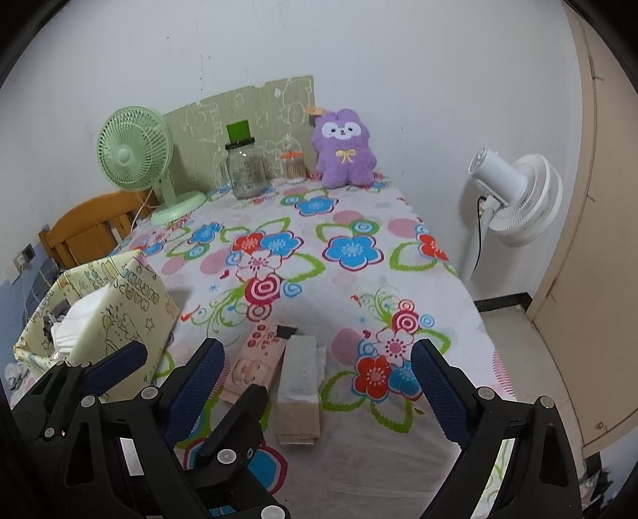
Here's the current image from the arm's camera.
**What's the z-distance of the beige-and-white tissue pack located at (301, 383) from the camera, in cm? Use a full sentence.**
The range from the camera to the beige-and-white tissue pack located at (301, 383) is 17.8cm.

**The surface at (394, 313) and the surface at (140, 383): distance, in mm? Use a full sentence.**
distance from the surface at (394, 313) to the surface at (140, 383) is roughly 264mm

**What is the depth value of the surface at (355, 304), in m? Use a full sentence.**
The z-distance from the camera to the surface at (355, 304) is 0.253m.

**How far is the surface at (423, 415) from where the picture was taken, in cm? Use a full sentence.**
The surface at (423, 415) is at a depth of 15.2cm.

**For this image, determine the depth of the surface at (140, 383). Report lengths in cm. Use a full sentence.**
In camera coordinates, the surface at (140, 383) has a depth of 17.4cm.

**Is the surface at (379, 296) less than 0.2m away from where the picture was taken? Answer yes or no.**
No.

